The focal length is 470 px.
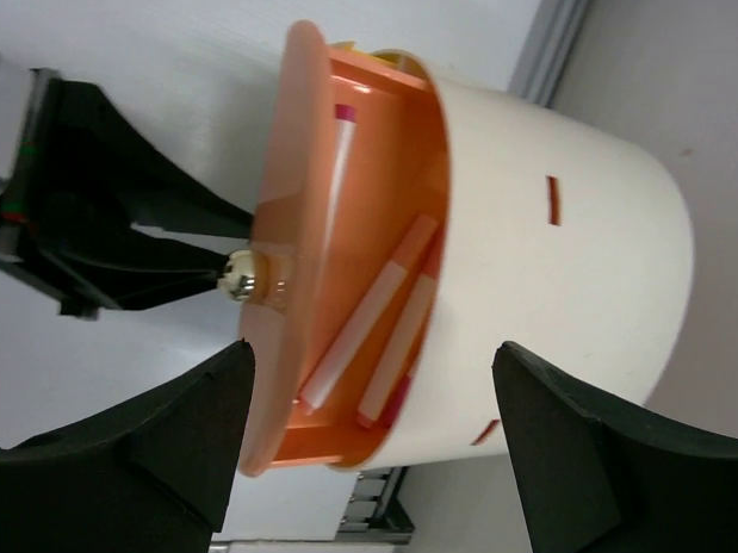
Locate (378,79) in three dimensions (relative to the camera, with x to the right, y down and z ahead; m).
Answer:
(0.004, -0.087, 0.206)

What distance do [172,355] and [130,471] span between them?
34.8 centimetres

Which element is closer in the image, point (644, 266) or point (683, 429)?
point (683, 429)

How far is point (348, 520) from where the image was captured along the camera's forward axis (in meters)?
0.532

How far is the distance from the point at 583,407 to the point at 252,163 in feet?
1.121

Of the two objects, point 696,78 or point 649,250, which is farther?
point 696,78

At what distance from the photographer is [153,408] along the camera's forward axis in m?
0.091

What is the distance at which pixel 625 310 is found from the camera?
222 millimetres

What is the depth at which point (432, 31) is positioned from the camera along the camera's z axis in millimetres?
408

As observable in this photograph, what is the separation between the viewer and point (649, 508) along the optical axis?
0.209 feet

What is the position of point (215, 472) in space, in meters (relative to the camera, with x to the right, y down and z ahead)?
(-0.037, 0.047, 0.112)

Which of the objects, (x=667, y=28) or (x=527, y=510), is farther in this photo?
(x=667, y=28)

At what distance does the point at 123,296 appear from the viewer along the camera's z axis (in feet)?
0.749

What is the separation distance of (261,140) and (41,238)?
0.234 meters

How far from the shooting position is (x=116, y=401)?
1.277 feet

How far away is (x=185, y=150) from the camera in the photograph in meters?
0.360

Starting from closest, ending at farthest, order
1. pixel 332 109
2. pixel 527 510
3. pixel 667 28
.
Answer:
pixel 527 510
pixel 332 109
pixel 667 28

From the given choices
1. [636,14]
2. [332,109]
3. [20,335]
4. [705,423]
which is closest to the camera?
[332,109]

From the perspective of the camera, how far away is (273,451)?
18.5cm

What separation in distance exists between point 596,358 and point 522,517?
10.98 inches

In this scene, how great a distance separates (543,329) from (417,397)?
2.48 inches

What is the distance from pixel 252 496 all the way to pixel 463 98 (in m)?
0.426

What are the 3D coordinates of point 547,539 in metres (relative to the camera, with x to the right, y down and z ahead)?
(0.040, 0.058, 0.102)
